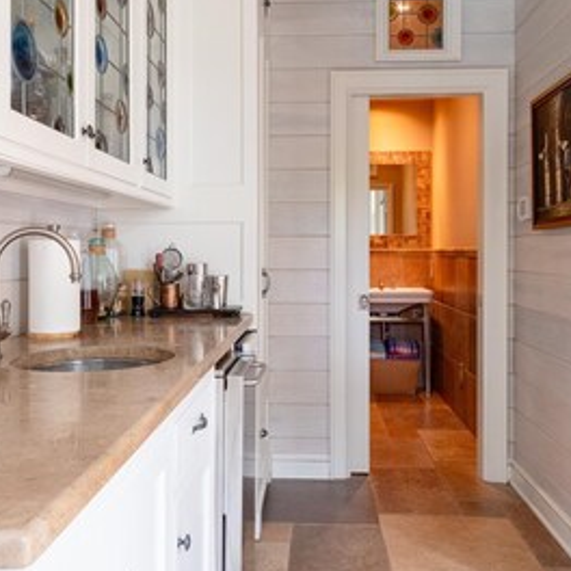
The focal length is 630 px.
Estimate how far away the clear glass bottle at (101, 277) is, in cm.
221.1
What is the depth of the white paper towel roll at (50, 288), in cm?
171.4
